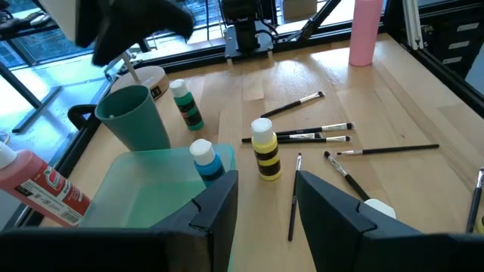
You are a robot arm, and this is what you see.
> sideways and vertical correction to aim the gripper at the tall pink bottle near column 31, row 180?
Left 267 millimeters, down 92 millimeters.
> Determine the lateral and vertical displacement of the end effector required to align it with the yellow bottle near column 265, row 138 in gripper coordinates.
Right 15 millimeters, down 50 millimeters.
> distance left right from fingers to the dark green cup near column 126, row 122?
Left 180 millimeters.
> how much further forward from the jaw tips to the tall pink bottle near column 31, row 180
Around 159 millimeters.
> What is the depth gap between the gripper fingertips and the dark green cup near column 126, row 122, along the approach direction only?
Around 241 millimeters.
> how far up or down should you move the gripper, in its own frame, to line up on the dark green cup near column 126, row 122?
Down 42 millimeters.
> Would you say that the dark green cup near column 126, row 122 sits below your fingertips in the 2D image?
No.
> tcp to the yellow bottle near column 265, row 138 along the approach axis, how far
Around 195 millimeters.
